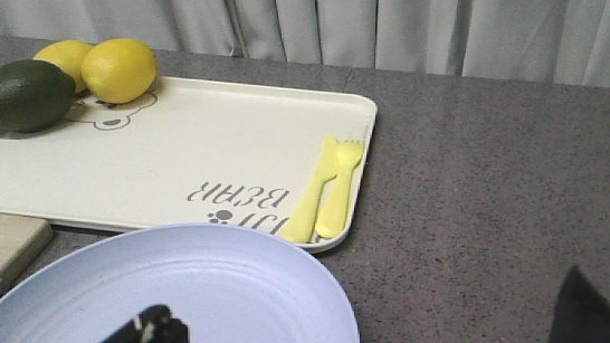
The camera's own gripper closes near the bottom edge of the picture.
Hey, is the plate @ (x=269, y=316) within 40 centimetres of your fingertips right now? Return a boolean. true
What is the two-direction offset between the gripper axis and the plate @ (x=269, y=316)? left: 60 millimetres, then down: 135 millimetres
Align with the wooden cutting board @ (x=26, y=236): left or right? left
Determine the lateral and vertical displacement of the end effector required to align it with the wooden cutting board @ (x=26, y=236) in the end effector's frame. left: 246 millimetres, then down: 105 millimetres
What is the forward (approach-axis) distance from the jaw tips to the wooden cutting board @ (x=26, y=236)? ~271 millimetres
